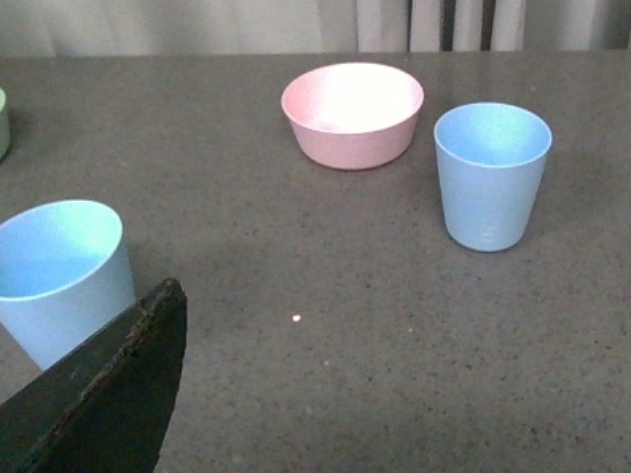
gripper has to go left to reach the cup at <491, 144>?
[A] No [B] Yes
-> [A] No
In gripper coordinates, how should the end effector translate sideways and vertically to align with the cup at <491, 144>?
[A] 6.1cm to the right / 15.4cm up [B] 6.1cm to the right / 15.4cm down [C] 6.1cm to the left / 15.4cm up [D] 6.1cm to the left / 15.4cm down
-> [B] 6.1cm to the right / 15.4cm down
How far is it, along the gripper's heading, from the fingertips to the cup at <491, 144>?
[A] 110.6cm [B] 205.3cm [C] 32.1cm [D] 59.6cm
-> [C] 32.1cm
